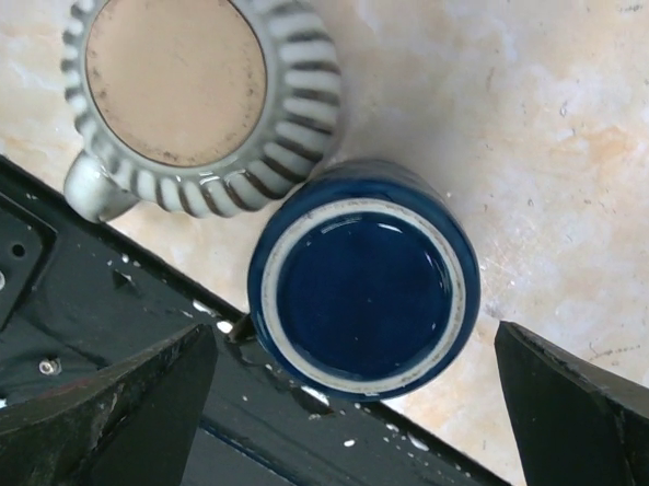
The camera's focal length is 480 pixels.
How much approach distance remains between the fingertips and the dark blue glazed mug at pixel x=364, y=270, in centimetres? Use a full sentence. The dark blue glazed mug at pixel x=364, y=270 lies ahead of the gripper tips, along the gripper axis, by 2.1 cm.
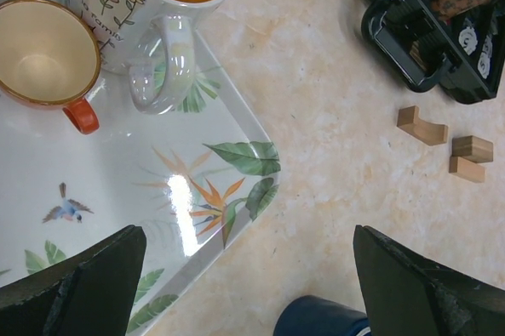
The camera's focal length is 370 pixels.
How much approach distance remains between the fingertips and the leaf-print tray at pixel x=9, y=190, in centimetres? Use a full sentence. The leaf-print tray at pixel x=9, y=190 lies ahead of the gripper tips, along the gripper axis, by 8.1 cm.
